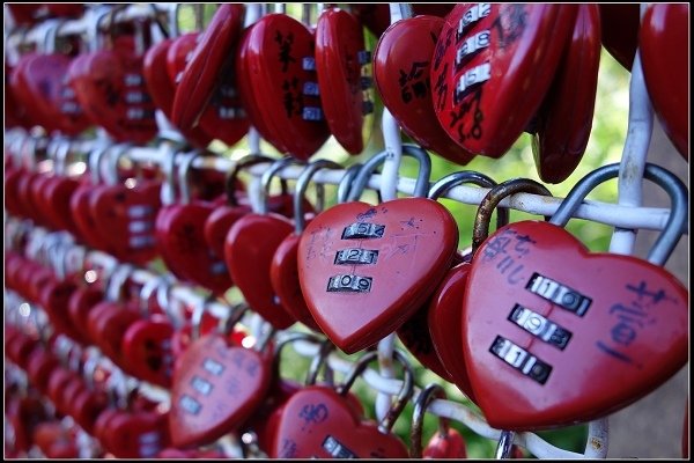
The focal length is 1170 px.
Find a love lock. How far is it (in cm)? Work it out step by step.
Pixel: (570, 317)
Edge pixels: (478, 401), (686, 215)
Size in pixels = √((686 − 478)² + (401 − 215)²) = 279 px
True size ≈ 8.0 cm
Distance from the camera = focal length × true size ÷ size in pixels = 1170 × 8.0 ÷ 279 = 33.5 cm
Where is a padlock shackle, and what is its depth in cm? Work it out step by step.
Pixel: (650, 175)
Edge pixels: (570, 190), (687, 217)
Size in pixels = √((687 − 570)² + (217 − 190)²) = 120 px
True size ≈ 3.5 cm
Distance from the camera = focal length × true size ÷ size in pixels = 1170 × 3.5 ÷ 120 = 34.1 cm
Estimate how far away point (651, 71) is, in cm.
33.2
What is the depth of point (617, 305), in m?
0.33
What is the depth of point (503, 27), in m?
0.34
